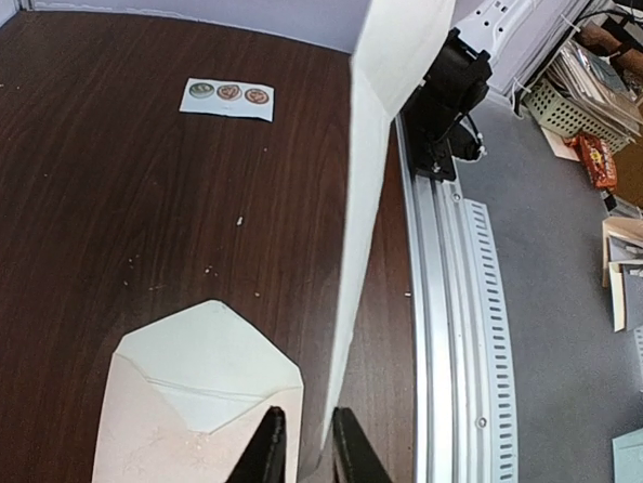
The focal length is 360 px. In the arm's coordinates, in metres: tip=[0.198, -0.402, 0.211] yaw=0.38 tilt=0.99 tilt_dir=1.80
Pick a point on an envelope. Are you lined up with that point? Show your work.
Envelope: pixel (194, 380)
Where the gripper would land if it went straight down: (252, 429)
Gap right in the picture: about -0.049 m
Gap up in the picture: about 0.036 m
Picture right, in the arm's axes = (cos(yaw), sin(yaw)) = (cos(0.38), sin(0.38)) = (0.929, 0.371)
Picture up, in the arm's axes = (-sin(yaw), cos(yaw)) = (-0.371, 0.929)
Move = gap right * picture right + gap up * picture up = -0.049 * (0.929, 0.371) + 0.036 * (-0.371, 0.929) = (-0.059, 0.015) m
Target = tip + move = (0.198, -0.402) + (-0.059, 0.015) = (0.139, -0.387) m
Distance to move = sqrt((-0.059)^2 + 0.015^2) = 0.061 m
Lined up (within 0.02 m)? 0.061 >= 0.02, so no
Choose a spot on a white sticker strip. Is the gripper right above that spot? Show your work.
White sticker strip: pixel (206, 95)
Where the gripper would land if it went straight down: (252, 429)
Gap right in the picture: about -0.091 m
Gap up in the picture: about 0.366 m
Picture right, in the arm's axes = (cos(yaw), sin(yaw)) = (cos(0.38), sin(0.38)) = (0.929, 0.371)
Picture up, in the arm's axes = (-sin(yaw), cos(yaw)) = (-0.371, 0.929)
Move = gap right * picture right + gap up * picture up = -0.091 * (0.929, 0.371) + 0.366 * (-0.371, 0.929) = (-0.220, 0.306) m
Target = tip + move = (0.198, -0.402) + (-0.220, 0.306) = (-0.022, -0.096) m
Distance to move = sqrt((-0.220)^2 + 0.306^2) = 0.377 m
Lined up (within 0.02 m)? 0.377 >= 0.02, so no
